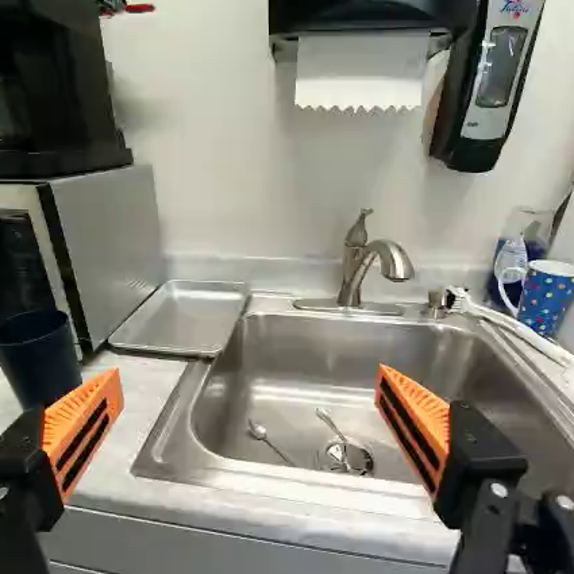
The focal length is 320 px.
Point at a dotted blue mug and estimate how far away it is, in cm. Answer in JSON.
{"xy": [553, 281], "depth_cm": 59.6}
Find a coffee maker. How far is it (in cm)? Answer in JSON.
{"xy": [0, 93], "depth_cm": 51.5}
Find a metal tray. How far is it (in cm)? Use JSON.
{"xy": [187, 319], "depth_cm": 74.3}
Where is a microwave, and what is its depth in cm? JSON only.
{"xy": [69, 245], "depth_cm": 49.0}
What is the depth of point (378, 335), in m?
0.742
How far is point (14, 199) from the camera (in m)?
0.429
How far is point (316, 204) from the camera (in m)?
0.791
